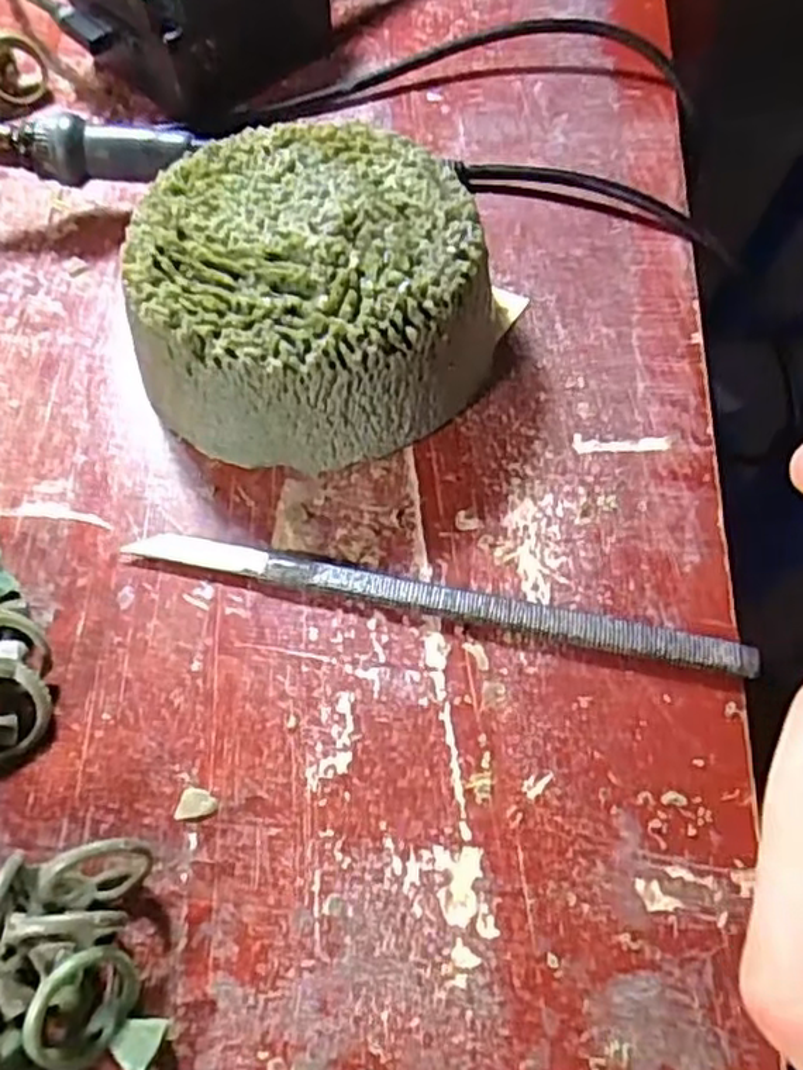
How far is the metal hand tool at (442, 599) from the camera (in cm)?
22.3
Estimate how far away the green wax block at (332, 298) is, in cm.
25.2
